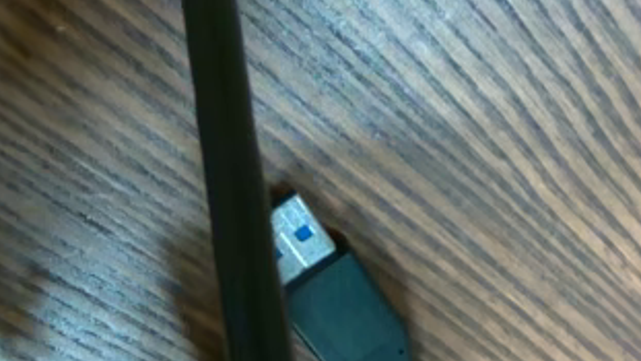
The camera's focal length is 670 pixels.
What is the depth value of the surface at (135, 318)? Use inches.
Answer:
4.4 inches.
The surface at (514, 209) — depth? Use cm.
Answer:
Looks like 12.1 centimeters.
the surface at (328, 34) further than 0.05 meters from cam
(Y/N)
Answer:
Y
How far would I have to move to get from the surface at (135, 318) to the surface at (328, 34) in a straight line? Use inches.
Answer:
Around 2.2 inches, point to point.
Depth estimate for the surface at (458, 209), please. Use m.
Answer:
Estimated at 0.119 meters.
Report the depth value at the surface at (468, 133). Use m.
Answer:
Roughly 0.114 meters.
